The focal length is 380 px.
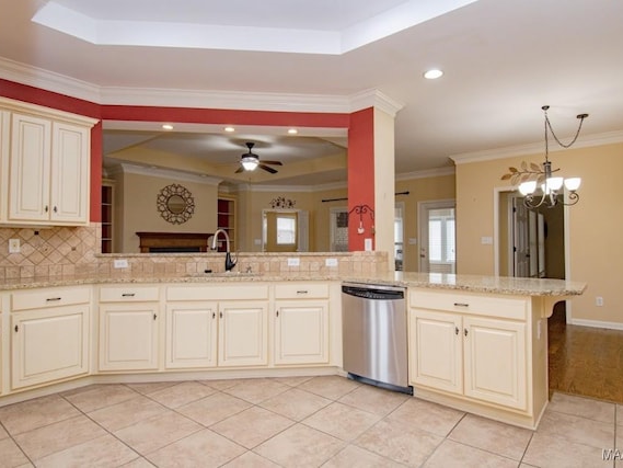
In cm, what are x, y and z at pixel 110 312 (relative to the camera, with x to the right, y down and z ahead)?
(-160, 63, 303)

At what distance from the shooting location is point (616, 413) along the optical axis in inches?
95.4

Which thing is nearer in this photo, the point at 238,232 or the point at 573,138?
the point at 573,138

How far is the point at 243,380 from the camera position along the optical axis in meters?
3.12

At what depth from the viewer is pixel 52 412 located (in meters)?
2.59

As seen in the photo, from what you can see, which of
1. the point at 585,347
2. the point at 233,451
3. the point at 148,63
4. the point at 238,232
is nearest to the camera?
the point at 233,451

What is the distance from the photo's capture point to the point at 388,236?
3801 mm

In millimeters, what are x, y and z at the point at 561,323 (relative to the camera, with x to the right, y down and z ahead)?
(3527, 1267, 5202)

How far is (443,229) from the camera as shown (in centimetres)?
740

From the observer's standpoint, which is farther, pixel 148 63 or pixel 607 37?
pixel 148 63

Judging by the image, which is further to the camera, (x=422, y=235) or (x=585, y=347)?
(x=422, y=235)

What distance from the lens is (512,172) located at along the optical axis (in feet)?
18.5

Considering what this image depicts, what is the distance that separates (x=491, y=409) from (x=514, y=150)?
14.5 ft

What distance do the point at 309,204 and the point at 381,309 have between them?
6585mm

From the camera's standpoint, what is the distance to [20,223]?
116 inches

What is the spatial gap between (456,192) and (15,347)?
620 centimetres

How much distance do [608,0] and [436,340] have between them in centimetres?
239

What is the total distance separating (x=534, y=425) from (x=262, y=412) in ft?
5.63

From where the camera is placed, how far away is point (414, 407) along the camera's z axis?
2.60 m

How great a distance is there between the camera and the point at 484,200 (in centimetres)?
592

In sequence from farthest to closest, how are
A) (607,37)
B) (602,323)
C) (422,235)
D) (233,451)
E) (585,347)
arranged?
(422,235), (602,323), (585,347), (607,37), (233,451)

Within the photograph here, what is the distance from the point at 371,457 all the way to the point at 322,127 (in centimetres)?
291

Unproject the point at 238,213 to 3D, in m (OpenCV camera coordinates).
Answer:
(-1.78, -0.51, 9.23)
